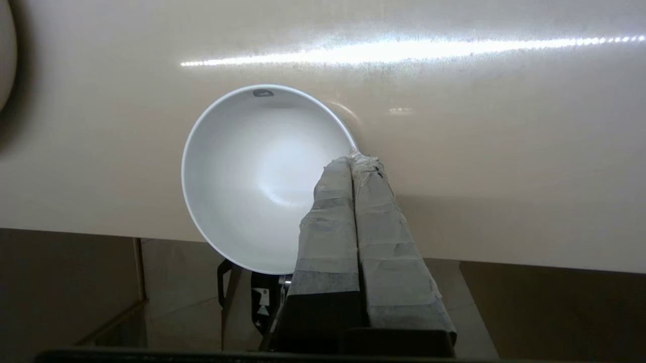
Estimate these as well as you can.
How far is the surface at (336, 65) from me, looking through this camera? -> 9.2 inches, roughly.
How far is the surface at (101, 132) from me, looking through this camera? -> 11.1 inches, roughly.
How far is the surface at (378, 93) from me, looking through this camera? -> 9.1 inches, roughly.
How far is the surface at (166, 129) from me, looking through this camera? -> 10.6 inches, roughly.
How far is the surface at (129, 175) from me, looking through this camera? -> 11.2 inches, roughly.
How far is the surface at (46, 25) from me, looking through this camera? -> 10.8 inches, roughly.
